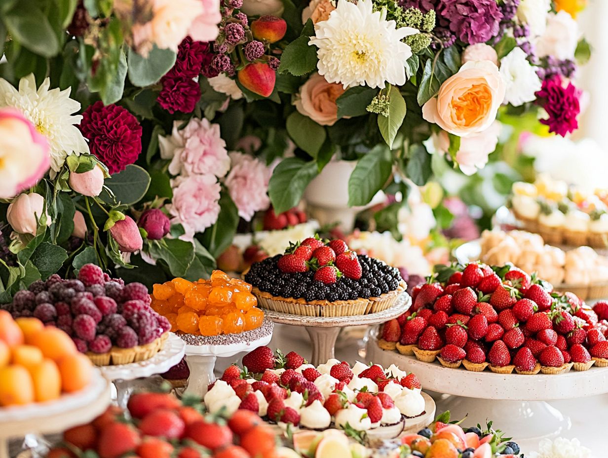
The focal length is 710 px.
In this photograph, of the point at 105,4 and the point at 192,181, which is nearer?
the point at 105,4

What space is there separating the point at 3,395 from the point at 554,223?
69.8 inches

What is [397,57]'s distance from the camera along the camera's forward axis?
1.18 m

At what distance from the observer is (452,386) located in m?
1.25

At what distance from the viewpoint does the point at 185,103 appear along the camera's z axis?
1306mm

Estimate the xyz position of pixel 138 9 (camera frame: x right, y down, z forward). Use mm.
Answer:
(-198, -263, 851)

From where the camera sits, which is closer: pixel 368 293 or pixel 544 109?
pixel 368 293

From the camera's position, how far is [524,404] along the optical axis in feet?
4.47

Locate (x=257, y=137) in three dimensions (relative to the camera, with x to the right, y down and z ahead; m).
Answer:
(-0.11, -0.22, 1.71)

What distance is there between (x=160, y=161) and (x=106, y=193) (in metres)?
0.28

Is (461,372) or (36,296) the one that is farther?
(461,372)

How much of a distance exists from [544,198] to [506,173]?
354 mm

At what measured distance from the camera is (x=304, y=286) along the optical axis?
122 cm

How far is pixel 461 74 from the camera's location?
1.26m

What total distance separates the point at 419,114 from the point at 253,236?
0.58 meters

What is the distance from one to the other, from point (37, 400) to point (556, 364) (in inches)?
34.9

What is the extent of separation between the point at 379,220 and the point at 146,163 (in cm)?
76

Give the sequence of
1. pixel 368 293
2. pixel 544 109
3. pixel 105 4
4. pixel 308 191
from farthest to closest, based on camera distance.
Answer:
pixel 308 191 → pixel 544 109 → pixel 368 293 → pixel 105 4

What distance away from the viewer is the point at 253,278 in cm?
131

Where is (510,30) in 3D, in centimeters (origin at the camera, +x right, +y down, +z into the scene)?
(42, -41, 145)

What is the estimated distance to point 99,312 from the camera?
88 cm

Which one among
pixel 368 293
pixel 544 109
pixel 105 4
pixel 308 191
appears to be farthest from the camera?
pixel 308 191

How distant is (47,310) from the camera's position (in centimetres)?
87
